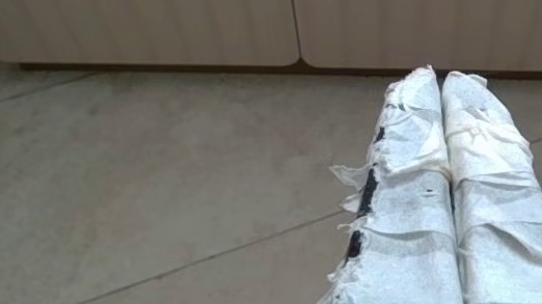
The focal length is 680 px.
Prompt: Give the depth of pixel (123, 268) relative to the camera.
Response: Pixel (123, 268) sits 85.6 centimetres from the camera.

Prompt: Give the depth of pixel (531, 29) relative to the camera.
Response: Pixel (531, 29) sits 81.1 centimetres from the camera.

Prompt: Give the depth of pixel (335, 235) relative to the camera.
Response: Pixel (335, 235) sits 83.7 centimetres from the camera.

Prompt: Give the depth of pixel (344, 50) relative to the camera.
Response: Pixel (344, 50) sits 89.4 centimetres from the camera.

Prompt: Give the depth of pixel (212, 142) relative to the camera.
Response: Pixel (212, 142) sits 94.7 centimetres from the camera.

Prompt: Give the depth of pixel (146, 178) relative to the camera.
Response: Pixel (146, 178) sits 92.6 centimetres from the camera.

Prompt: How far is pixel (531, 29) located from pixel (146, 178)?
Response: Measured in 3D, the distance from pixel (531, 29) to pixel (146, 178) is 53.1 centimetres.

